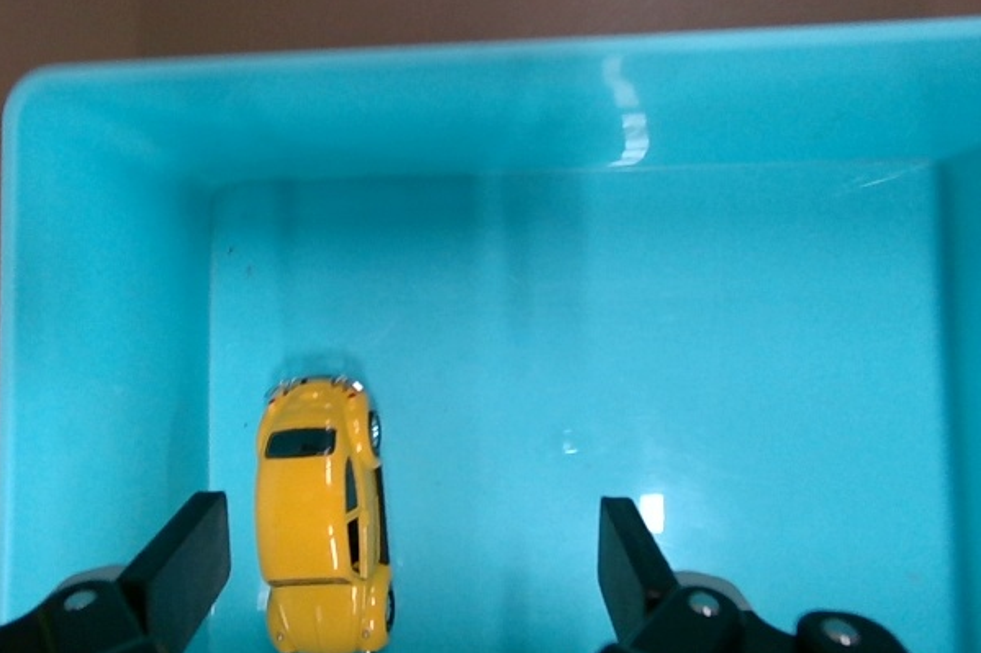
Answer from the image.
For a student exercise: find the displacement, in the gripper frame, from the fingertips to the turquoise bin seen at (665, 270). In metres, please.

0.094 right, 0.053 up and 0.098 forward

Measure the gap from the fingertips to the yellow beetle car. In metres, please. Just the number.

0.081

